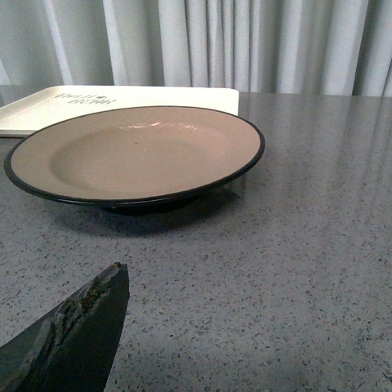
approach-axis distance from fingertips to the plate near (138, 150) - 257mm
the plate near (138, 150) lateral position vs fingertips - left by 106mm
